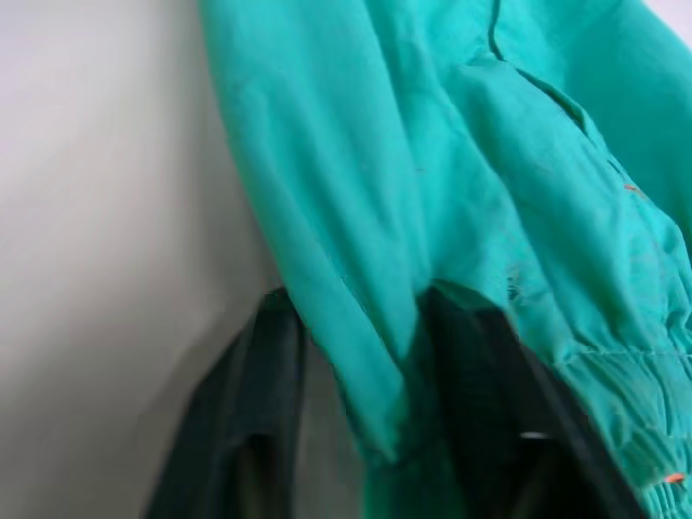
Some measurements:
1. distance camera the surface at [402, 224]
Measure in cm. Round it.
9
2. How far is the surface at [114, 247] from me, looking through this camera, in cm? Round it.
9
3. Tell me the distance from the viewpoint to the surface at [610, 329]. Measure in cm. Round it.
11
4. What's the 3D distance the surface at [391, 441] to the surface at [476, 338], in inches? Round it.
1
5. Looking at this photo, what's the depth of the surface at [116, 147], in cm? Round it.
10
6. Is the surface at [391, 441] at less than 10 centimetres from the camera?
Yes.
